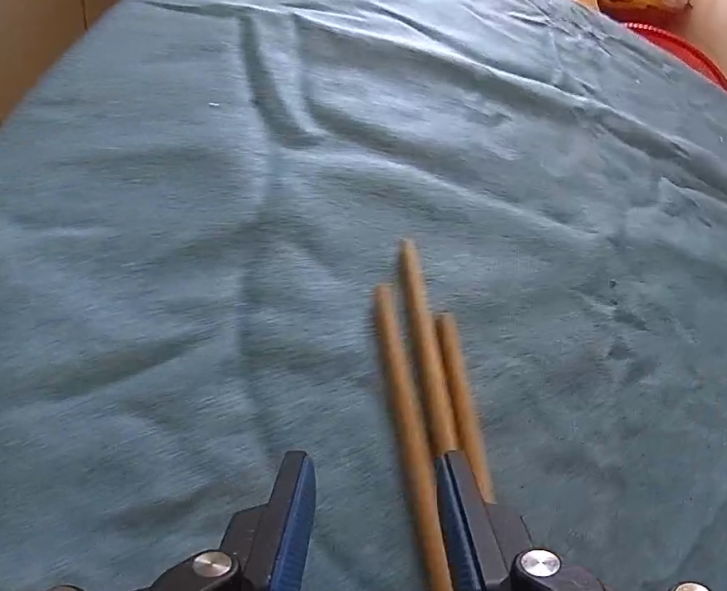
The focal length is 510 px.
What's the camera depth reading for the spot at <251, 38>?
254mm
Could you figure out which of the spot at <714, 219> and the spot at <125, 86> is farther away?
The spot at <714, 219>
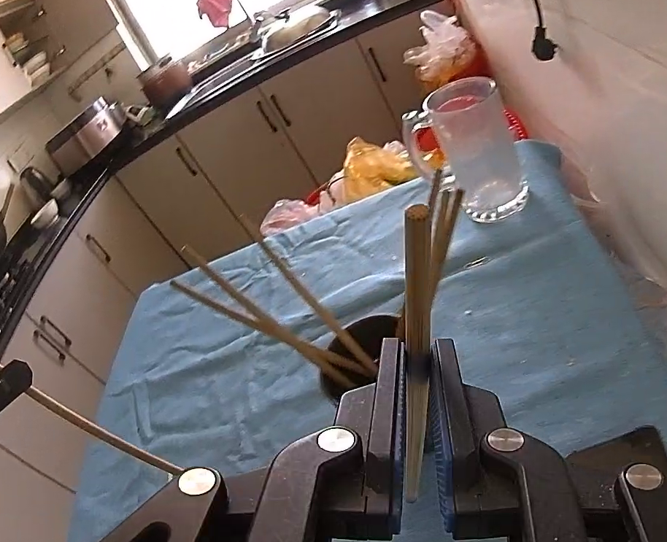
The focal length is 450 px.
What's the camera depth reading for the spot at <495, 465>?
73mm
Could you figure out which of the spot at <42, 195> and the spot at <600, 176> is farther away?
The spot at <42, 195>
